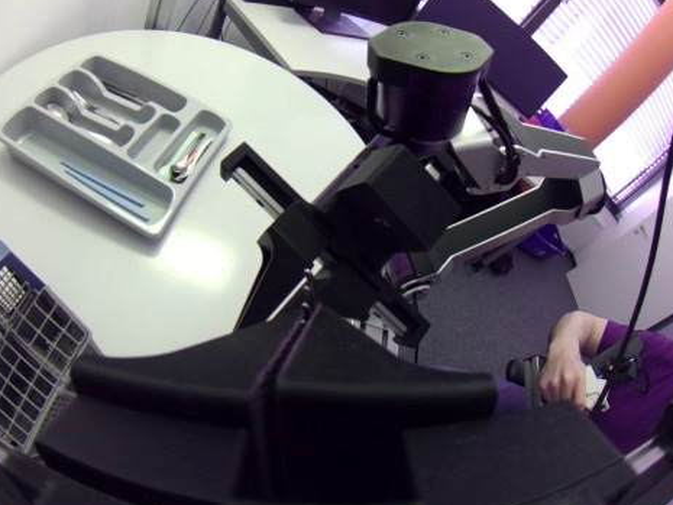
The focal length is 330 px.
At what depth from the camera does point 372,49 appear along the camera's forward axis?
0.470 ft

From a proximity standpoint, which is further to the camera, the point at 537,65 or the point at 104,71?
the point at 537,65

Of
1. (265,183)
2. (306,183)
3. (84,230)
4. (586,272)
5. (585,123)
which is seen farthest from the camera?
(586,272)

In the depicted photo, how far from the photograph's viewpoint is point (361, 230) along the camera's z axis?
174 mm

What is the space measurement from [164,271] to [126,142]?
0.24m

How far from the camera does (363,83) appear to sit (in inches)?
39.34

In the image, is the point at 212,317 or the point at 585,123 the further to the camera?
the point at 585,123

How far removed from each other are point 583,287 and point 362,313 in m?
3.65

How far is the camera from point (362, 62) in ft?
3.51

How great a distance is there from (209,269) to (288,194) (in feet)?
1.00

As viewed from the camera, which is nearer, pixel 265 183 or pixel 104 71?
pixel 265 183

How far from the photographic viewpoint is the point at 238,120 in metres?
0.61

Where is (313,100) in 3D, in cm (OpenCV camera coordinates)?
(-5.7, -38.9, 77.6)

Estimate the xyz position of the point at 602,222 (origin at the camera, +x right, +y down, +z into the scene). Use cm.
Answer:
(283.7, -25.7, 263.3)

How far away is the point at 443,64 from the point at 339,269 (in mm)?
121

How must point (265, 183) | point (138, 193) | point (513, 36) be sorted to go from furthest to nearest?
point (513, 36)
point (138, 193)
point (265, 183)

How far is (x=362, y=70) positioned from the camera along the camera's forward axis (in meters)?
1.03

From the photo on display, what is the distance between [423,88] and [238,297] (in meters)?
0.38

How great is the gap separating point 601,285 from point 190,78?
3.69 metres

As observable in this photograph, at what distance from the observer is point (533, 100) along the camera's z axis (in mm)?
1465

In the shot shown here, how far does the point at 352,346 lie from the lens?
70 mm

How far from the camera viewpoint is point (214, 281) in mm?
435

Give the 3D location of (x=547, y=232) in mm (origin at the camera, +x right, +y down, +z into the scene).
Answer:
(1989, -155, 2626)
